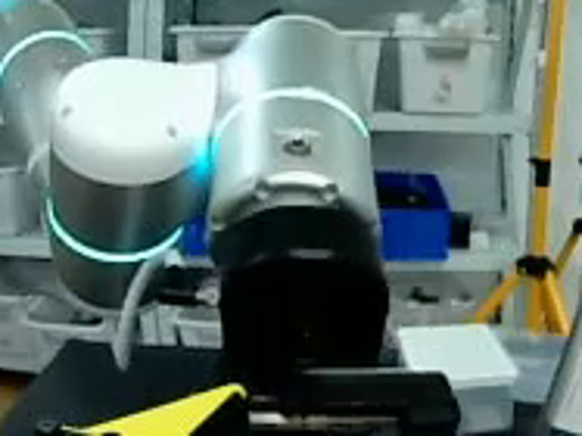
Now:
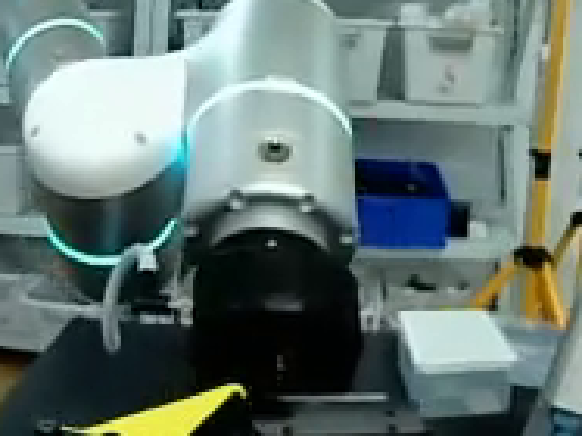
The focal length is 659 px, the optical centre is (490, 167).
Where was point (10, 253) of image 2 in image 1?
[10, 275]
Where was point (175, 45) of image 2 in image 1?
[169, 58]
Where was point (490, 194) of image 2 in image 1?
[490, 204]
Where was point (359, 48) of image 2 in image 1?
[354, 60]
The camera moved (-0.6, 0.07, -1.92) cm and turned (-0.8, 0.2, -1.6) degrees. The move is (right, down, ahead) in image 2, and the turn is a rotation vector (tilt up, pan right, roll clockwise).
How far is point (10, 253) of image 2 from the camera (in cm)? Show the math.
Same point in image 1: (10, 275)
Lens distortion: too large to triangulate
Estimated depth ≈ 189.4 cm
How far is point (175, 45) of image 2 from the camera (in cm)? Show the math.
Same point in image 1: (169, 58)
Lens distortion: too large to triangulate
Estimated depth ≈ 183.2 cm
